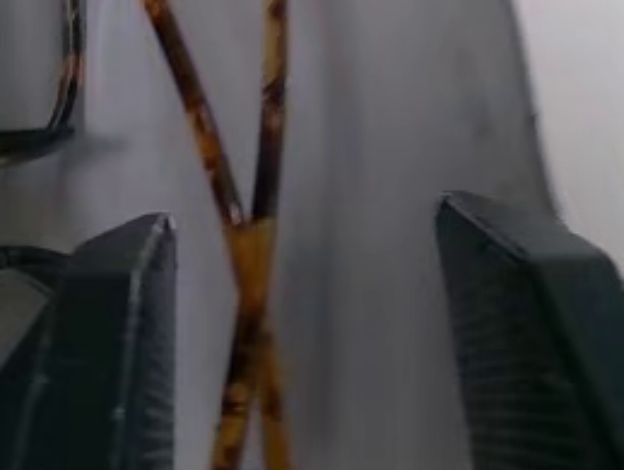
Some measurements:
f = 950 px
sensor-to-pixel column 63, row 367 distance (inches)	2.7
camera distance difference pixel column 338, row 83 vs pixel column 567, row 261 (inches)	3.9
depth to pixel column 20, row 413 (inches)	2.6
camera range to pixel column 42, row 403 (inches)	2.6
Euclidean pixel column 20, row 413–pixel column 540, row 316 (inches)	1.5
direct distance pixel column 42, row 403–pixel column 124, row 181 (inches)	3.7
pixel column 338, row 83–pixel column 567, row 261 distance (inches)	4.2
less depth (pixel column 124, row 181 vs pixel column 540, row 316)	pixel column 540, row 316
